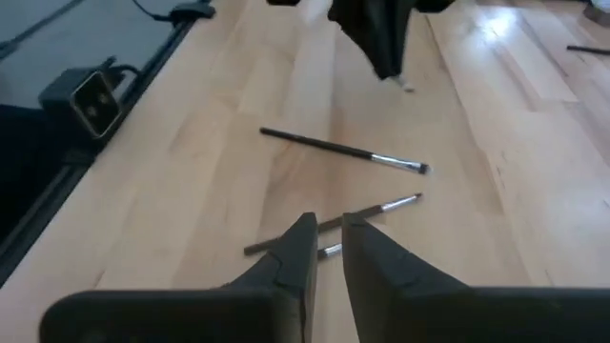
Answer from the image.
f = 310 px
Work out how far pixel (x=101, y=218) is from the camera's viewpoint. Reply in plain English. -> Looks like 22.2 cm.
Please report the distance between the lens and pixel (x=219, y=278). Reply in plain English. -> Approximately 19.7 cm.
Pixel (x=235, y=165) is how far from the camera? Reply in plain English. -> Pixel (x=235, y=165) sits about 25.9 cm away.
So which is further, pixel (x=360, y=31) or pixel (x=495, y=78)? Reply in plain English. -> Pixel (x=495, y=78), I'd say.
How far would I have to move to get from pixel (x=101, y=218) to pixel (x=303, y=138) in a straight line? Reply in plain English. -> 17.0 cm
